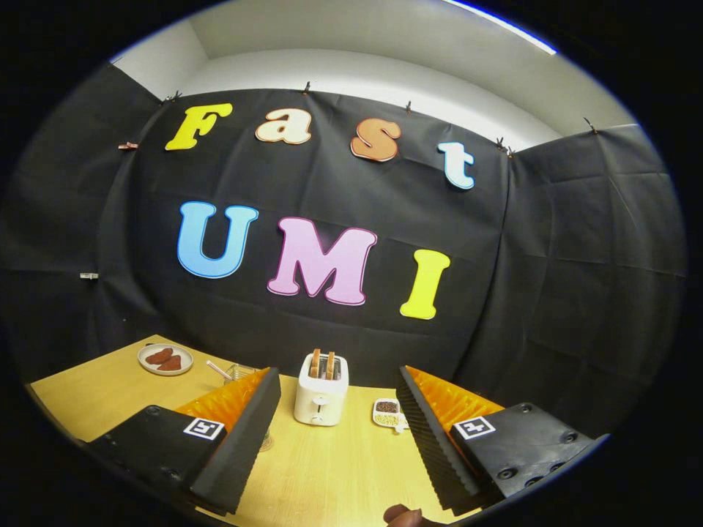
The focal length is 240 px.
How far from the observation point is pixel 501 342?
84.0 centimetres

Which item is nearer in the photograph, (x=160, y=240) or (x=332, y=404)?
(x=332, y=404)

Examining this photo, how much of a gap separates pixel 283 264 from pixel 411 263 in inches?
18.27

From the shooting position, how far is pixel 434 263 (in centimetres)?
88.5

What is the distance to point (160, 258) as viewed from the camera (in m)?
0.76

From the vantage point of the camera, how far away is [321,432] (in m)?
0.46

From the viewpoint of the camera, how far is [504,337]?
0.84 m

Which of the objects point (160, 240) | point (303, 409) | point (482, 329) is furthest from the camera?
point (482, 329)

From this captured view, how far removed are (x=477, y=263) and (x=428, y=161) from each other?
529 millimetres

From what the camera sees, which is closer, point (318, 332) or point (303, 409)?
point (303, 409)

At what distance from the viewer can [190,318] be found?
0.77 metres

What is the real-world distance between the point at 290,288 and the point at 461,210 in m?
0.77

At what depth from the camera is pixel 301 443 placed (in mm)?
391

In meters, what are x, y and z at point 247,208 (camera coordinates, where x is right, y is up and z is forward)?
(-0.376, 0.236, 0.801)

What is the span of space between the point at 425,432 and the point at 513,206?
47.12 inches

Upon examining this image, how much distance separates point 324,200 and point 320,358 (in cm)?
61.4

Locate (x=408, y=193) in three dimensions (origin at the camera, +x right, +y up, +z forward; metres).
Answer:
(0.224, 0.311, 0.878)

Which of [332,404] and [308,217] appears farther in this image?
[308,217]

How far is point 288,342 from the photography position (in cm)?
81.5

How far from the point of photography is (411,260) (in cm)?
87.4

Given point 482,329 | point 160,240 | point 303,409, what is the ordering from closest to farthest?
point 303,409 < point 160,240 < point 482,329

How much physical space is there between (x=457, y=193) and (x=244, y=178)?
85.9cm

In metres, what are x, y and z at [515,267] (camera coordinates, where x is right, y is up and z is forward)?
(0.721, -0.012, 0.876)
